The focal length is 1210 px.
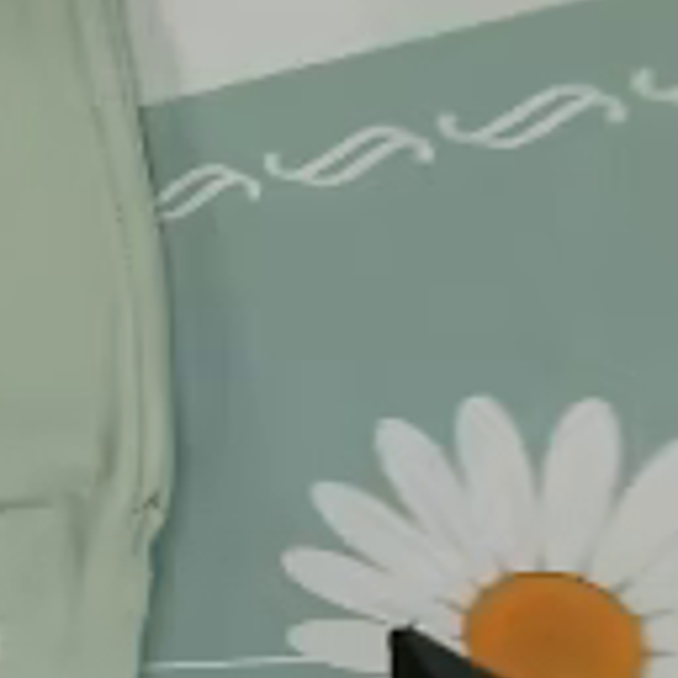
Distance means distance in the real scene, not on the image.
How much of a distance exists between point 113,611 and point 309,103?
0.463 feet

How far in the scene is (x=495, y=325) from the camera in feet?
0.87

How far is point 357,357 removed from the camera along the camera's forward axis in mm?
273

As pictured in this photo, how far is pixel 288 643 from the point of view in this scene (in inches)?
11.94

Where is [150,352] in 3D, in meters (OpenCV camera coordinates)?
(-0.043, 0.003, 0.279)

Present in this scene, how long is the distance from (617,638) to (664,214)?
0.326 ft

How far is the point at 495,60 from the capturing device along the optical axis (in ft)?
0.81

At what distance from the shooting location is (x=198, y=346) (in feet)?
0.91

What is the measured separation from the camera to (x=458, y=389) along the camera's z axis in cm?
27.1

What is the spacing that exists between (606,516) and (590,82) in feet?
0.31

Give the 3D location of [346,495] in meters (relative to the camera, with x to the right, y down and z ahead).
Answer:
(0.002, 0.037, 0.286)

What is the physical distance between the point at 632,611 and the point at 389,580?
5.5 cm

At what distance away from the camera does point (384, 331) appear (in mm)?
269

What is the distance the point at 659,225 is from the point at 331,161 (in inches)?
2.62

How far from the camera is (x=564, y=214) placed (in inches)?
10.04

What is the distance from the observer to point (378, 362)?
0.27 meters

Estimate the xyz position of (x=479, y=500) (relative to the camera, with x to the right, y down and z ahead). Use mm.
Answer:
(32, 37, 280)

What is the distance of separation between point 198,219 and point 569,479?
3.92 inches
